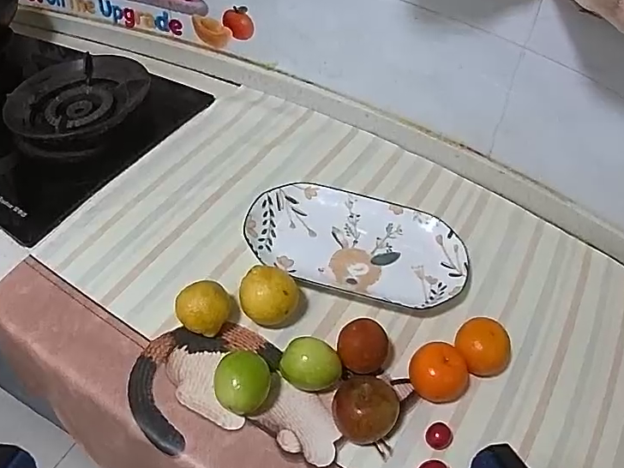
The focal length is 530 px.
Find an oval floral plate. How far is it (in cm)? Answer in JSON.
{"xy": [340, 240], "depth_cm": 64.6}
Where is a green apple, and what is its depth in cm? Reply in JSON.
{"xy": [312, 368], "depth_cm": 50.5}
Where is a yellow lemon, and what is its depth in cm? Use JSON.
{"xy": [202, 305], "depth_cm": 54.6}
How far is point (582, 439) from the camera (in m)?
0.492
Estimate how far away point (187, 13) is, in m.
0.823
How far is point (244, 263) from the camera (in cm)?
63.3
